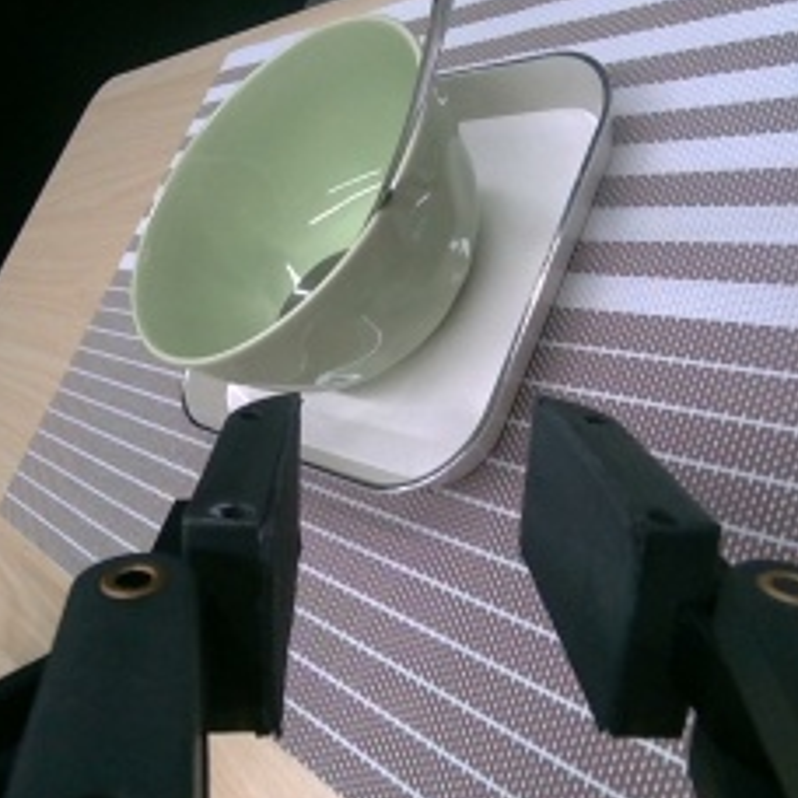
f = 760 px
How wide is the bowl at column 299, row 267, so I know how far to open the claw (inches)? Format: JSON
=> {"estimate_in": 4.3}
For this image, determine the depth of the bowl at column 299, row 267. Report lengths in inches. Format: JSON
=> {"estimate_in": 11.4}
